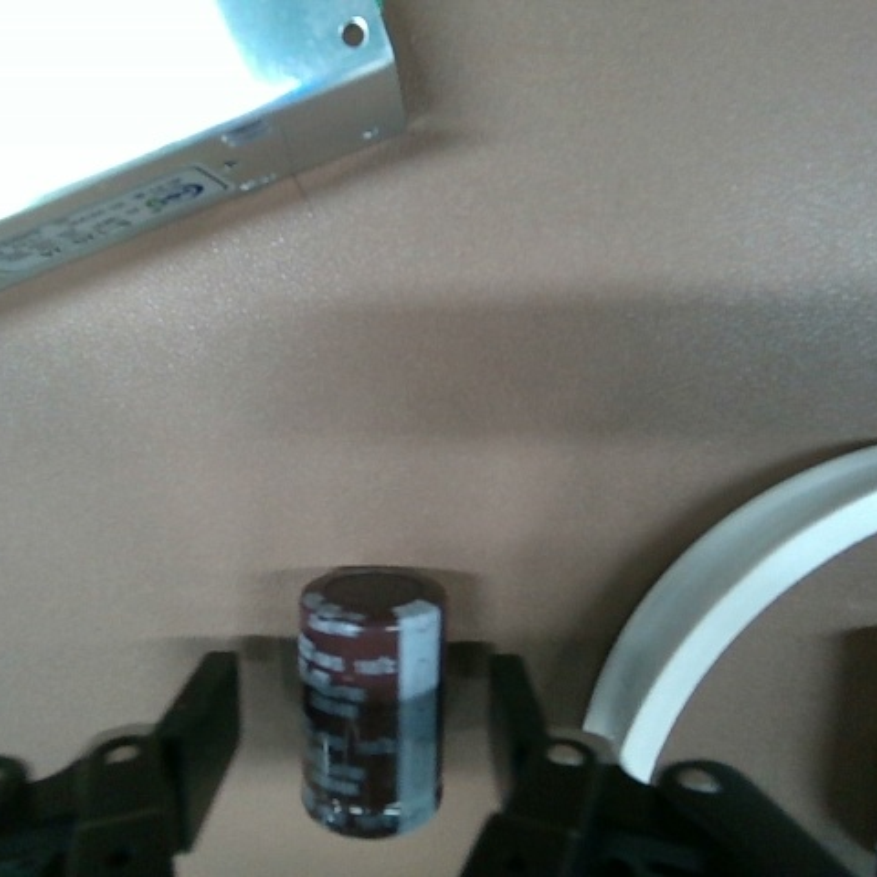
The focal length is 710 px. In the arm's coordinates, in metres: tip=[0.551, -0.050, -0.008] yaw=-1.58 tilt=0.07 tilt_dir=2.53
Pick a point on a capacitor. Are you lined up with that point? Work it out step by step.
Capacitor: pixel (373, 722)
Spot straight below the gripper: (361, 714)
Error right in the image ≈ 0.006 m
Error up in the image ≈ 0.017 m
Image right, in the arm's axes = (cos(yaw), sin(yaw)) = (cos(-1.58), sin(-1.58)) = (-0.009, -1.000)
Image up, in the arm's axes = (-sin(yaw), cos(yaw)) = (1.000, -0.009)
Move = error right × image right + error up × image up = 0.006 × (-0.009, -1.000) + 0.017 × (1.000, -0.009) = (0.017, -0.006) m
Goal = tip + move = (0.551, -0.050) + (0.017, -0.006) = (0.568, -0.056) m
Length of the move = √(0.017² + (-0.006)²) = 0.018 m
Lined up (within 0.02 m)? 0.018 < 0.02, so yes
